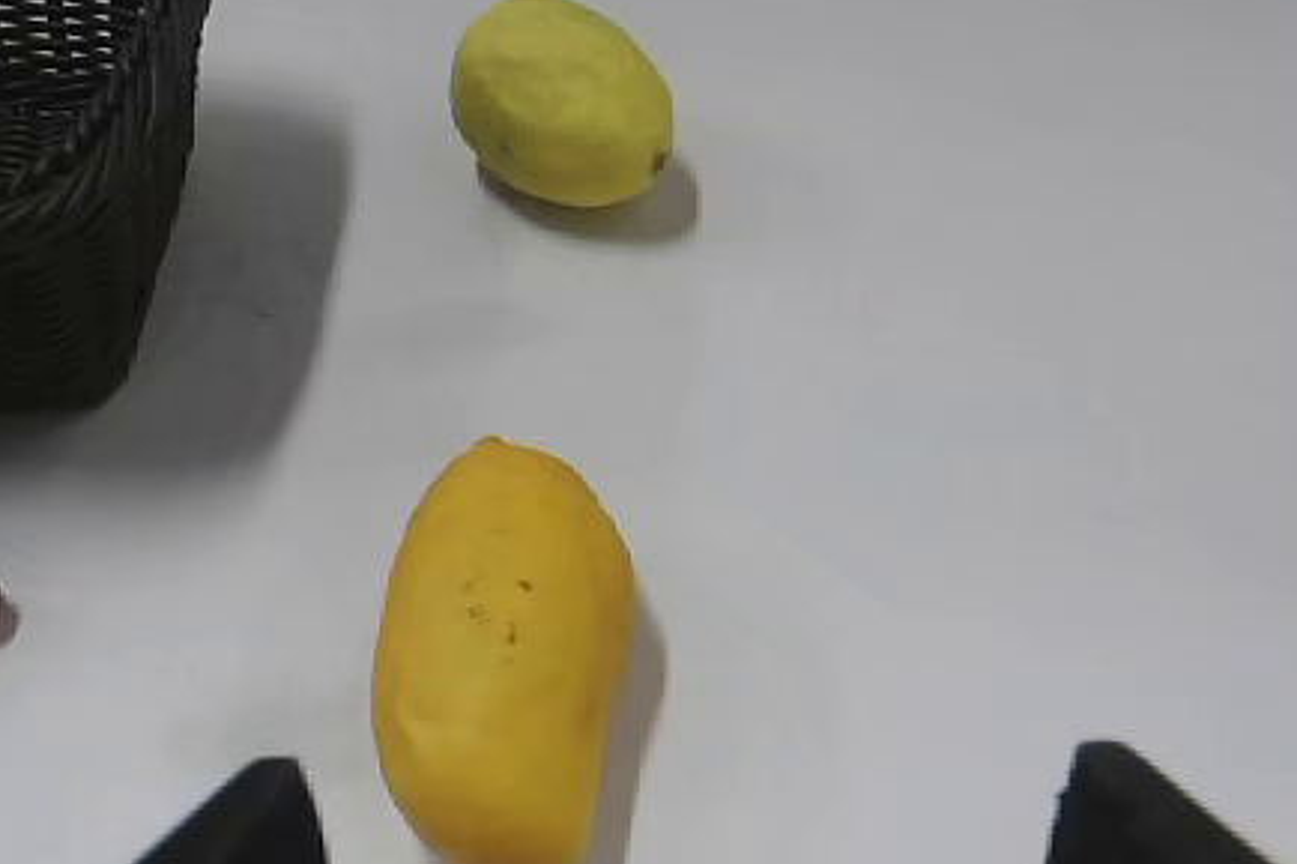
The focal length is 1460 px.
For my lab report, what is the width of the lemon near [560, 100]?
My estimate is 7.5 cm.
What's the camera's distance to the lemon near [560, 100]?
I'd estimate 46.5 cm.
